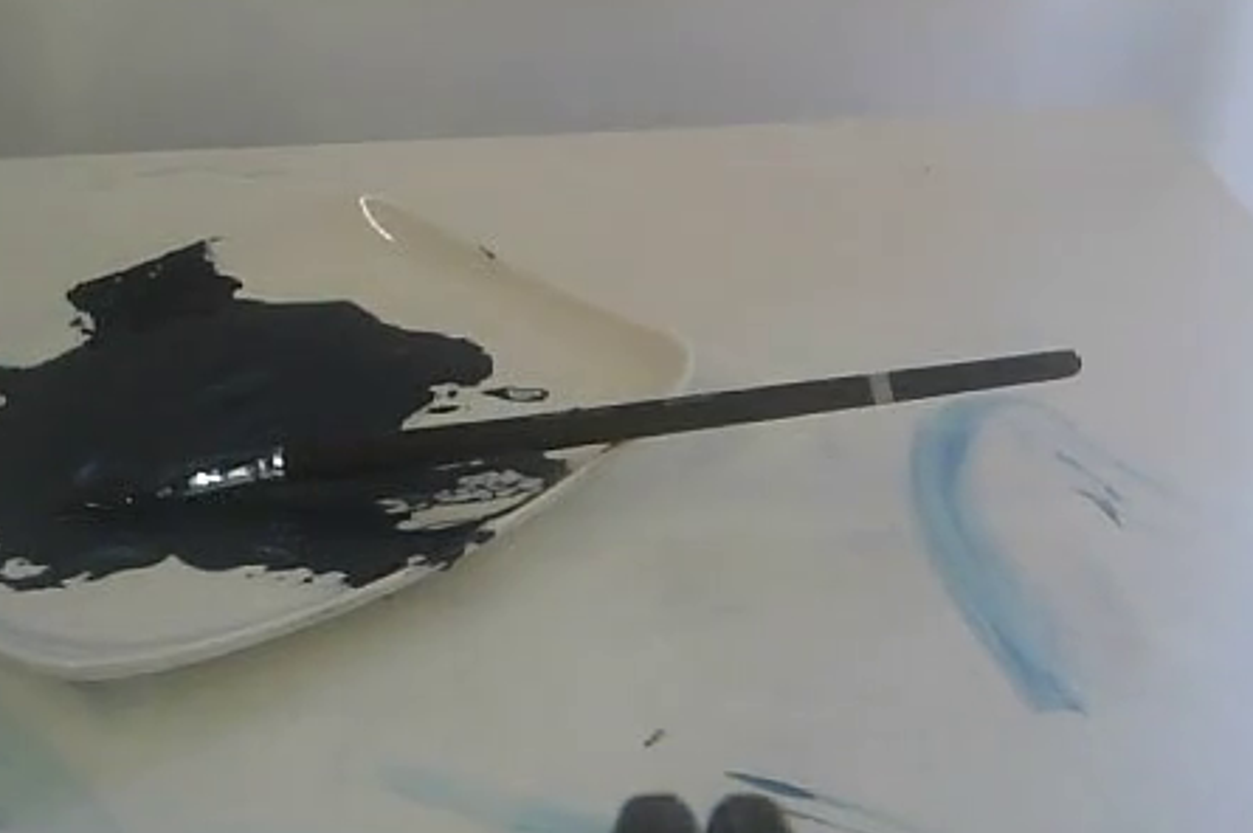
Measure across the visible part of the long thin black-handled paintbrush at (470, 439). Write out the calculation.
Physical span ~ 33.7 cm
Opposite edges: (75, 497), (1070, 352)
Apparent span = sqrt((1070 - 75)**2 + (497 - 352)**2) = 1006 px
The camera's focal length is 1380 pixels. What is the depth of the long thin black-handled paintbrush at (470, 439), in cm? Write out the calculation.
Distance from the camera = focal length * physical span / apparent span = 1380 * 33.7 / 1006 = 46.2 cm
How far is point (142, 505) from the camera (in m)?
0.433
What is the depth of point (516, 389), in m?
0.481
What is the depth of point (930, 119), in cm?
69.7
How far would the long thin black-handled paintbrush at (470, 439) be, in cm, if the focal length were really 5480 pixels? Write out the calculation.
Distance from the camera = focal length * physical span / apparent span = 5480 * 33.7 / 1006 = 183.6 cm
